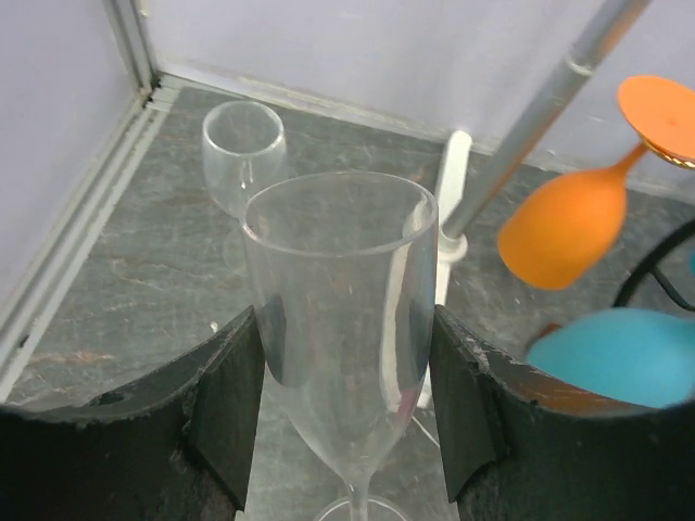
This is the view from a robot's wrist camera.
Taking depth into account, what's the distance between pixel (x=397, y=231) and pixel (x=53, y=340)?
About 39.3 cm

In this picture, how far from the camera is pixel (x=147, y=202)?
About 47.6 cm

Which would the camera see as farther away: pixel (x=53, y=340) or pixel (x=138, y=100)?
Pixel (x=138, y=100)

